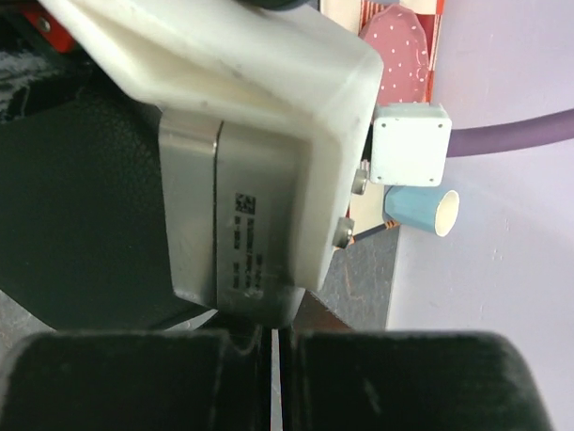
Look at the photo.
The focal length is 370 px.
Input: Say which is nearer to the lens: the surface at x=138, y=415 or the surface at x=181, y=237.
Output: The surface at x=138, y=415
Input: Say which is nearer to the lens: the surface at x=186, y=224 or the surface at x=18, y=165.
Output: The surface at x=186, y=224
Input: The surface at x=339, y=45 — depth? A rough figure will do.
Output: 77 millimetres
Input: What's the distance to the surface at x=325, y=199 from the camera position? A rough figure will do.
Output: 61 millimetres
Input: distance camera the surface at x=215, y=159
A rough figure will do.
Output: 60 millimetres
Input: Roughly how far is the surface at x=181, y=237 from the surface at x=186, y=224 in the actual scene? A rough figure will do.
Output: 4 millimetres
